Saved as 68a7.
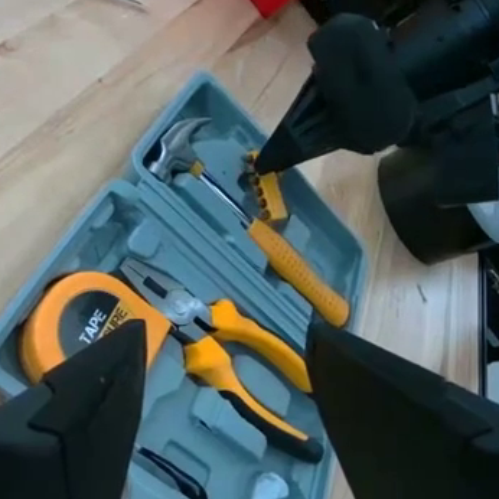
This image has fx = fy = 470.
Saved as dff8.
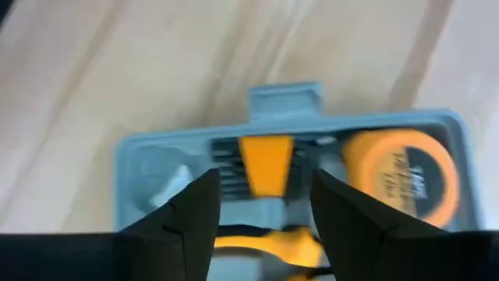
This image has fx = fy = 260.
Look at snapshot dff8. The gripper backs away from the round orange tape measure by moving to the left.
